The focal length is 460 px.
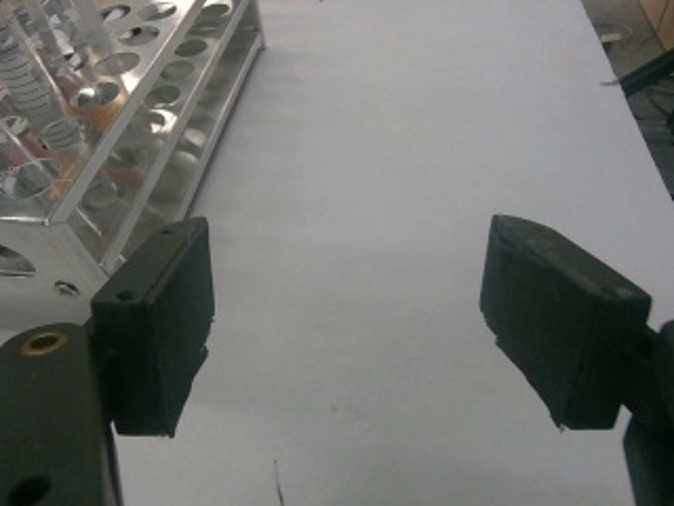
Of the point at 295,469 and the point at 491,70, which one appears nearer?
the point at 295,469

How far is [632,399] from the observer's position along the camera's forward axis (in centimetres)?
7.3

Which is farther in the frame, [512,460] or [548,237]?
[512,460]

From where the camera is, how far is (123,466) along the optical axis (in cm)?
15.5

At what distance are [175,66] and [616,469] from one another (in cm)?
25.6

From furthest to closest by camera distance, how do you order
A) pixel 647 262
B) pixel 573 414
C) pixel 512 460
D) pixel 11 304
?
pixel 647 262, pixel 11 304, pixel 512 460, pixel 573 414

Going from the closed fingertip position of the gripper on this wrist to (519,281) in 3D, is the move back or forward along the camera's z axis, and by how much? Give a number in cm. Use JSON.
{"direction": "back", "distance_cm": 2.2}

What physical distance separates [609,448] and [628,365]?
3.95 inches

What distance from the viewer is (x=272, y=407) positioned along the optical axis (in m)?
0.17

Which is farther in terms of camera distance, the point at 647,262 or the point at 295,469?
the point at 647,262

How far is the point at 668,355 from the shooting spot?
66 millimetres

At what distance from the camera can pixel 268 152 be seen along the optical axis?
0.851ft

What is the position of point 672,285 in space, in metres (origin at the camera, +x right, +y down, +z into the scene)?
(0.135, 0.013, 0.189)

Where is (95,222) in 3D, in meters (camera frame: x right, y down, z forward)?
(-0.085, -0.011, 0.156)

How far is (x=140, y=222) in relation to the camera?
0.618ft

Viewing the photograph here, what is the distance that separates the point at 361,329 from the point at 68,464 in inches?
5.62

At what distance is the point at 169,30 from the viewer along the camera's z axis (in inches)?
7.91

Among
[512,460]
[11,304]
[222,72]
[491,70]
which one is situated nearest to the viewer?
[512,460]

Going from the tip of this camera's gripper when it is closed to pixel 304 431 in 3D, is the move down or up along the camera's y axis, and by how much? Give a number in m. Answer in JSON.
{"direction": "down", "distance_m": 0.056}

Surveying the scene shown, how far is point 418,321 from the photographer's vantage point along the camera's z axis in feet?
0.61

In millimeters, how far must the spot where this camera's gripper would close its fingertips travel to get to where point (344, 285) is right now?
86

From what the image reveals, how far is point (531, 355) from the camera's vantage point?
0.287 feet

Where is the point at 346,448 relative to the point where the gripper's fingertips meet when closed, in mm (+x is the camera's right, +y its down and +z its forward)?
(0, 60, 43)

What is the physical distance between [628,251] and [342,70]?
204mm

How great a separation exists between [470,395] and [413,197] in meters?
0.10

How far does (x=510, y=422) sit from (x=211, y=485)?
0.339 ft

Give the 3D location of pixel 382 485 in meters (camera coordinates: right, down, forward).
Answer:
(0.014, 0.075, 0.148)
